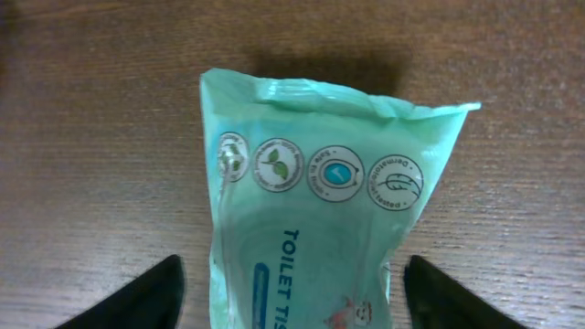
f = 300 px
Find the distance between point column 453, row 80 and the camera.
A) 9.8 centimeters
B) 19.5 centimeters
A
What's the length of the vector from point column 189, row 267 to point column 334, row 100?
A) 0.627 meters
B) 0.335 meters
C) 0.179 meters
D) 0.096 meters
D
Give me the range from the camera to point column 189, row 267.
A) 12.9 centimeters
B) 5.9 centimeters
A
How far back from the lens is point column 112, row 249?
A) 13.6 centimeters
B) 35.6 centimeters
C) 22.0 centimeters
A
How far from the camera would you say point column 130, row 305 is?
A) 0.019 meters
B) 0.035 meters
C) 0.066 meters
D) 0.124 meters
C
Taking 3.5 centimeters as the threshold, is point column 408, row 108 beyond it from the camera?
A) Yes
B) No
A
